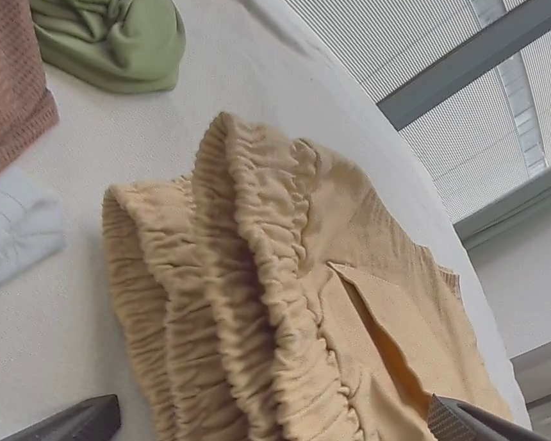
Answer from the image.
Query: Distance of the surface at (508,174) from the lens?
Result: Around 1.70 meters.
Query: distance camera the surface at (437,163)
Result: Around 1.60 meters.
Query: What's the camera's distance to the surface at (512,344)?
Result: Around 1.57 meters.
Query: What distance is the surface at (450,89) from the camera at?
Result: Around 1.25 meters.
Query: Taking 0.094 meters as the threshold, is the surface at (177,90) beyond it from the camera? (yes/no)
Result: Yes.
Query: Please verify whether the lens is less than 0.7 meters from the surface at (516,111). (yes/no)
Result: No.
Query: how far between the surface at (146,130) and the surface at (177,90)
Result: Around 0.05 meters.
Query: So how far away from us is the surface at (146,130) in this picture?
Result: Around 0.14 meters.
